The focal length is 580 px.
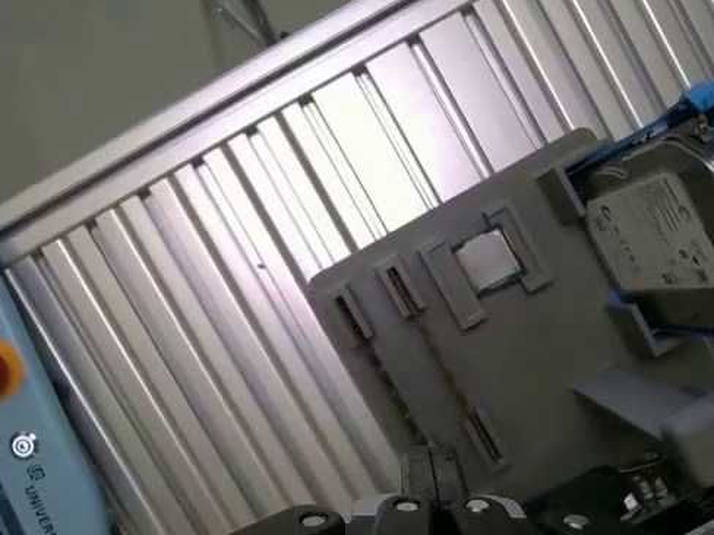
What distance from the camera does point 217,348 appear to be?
37.7 cm

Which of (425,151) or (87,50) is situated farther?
(87,50)

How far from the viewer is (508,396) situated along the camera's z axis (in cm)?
36.0

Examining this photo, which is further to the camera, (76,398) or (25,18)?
(25,18)

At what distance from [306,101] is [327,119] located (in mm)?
18

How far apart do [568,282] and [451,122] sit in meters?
0.127

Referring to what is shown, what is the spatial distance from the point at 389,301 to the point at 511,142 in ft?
0.421

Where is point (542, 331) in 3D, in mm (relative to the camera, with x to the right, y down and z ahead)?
(118, 40, 361)

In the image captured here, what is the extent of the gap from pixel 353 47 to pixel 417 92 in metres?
0.049

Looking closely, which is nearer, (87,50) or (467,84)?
(467,84)

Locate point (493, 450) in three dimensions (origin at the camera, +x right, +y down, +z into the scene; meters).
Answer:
(0.084, 0.113, 0.345)

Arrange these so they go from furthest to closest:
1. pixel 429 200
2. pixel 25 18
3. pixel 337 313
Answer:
pixel 25 18, pixel 429 200, pixel 337 313

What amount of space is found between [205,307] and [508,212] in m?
0.201

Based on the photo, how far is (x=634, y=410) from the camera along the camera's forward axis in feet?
0.899

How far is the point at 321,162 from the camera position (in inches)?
14.82

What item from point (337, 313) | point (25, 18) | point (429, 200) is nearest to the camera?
point (337, 313)

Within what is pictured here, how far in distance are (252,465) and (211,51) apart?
0.935 m

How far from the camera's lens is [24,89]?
112.8 centimetres

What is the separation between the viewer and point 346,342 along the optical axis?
14.42 inches

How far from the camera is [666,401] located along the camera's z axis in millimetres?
257

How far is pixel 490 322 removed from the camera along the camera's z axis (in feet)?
1.187

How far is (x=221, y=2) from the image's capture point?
1111mm

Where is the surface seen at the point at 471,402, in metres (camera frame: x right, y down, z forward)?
(0.073, 0.086, 0.360)
